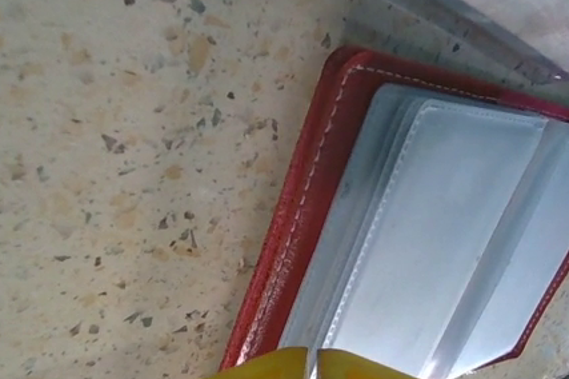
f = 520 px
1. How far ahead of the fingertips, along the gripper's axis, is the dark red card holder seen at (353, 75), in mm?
around 21 millimeters
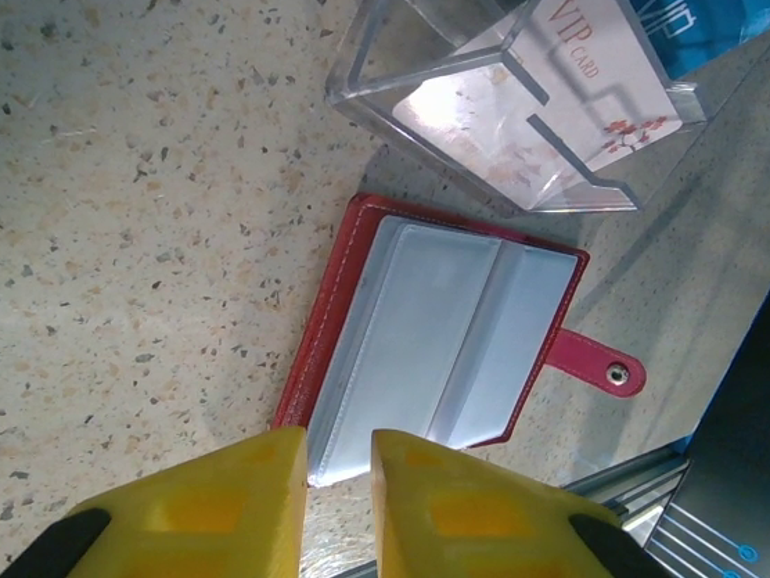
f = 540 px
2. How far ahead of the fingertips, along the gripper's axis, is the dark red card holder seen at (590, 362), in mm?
around 150 millimeters
